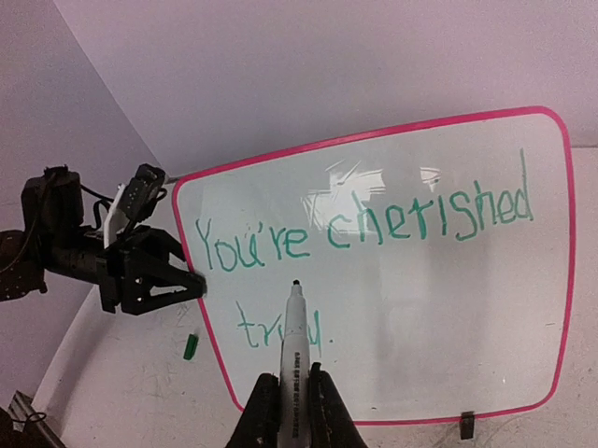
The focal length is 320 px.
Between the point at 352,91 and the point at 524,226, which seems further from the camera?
the point at 352,91

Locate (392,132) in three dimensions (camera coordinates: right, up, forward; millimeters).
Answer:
(72, 65, 216)

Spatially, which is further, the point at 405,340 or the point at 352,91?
the point at 352,91

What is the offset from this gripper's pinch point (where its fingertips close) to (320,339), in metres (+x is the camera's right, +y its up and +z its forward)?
(0.024, -0.054, 0.184)

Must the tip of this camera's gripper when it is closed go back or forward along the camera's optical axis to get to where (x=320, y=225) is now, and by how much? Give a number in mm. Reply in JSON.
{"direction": "forward", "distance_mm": 157}

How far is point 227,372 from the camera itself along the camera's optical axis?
327mm

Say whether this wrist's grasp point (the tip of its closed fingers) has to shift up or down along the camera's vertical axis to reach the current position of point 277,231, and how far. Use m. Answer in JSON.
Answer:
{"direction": "up", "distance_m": 0.044}

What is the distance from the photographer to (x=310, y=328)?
0.278 metres

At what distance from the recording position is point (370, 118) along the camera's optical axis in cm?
60.1

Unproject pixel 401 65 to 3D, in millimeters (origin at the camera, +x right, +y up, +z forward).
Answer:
(192, 276, 497)

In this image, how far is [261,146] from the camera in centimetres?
75.4

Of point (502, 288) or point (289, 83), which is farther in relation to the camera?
point (289, 83)

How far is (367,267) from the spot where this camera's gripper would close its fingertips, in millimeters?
164

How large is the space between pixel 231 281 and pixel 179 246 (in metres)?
0.077

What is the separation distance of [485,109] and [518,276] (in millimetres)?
422

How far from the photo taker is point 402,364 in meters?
0.257

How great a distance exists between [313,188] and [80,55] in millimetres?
824

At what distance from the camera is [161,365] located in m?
0.456

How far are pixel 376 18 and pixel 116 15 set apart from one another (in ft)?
1.862

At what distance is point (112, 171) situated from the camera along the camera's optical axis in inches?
30.87

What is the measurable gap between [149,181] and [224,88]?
1.498 ft

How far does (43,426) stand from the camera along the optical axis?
0.428 m

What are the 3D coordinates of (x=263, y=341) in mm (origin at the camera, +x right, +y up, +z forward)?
(-27, -115, 299)

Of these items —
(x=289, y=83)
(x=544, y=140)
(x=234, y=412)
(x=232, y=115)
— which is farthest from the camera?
(x=232, y=115)

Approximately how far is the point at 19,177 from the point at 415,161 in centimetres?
77.6

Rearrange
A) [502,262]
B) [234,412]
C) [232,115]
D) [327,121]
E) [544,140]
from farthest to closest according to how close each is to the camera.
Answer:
[232,115] > [327,121] > [234,412] > [502,262] > [544,140]

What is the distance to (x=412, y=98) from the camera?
0.539 meters
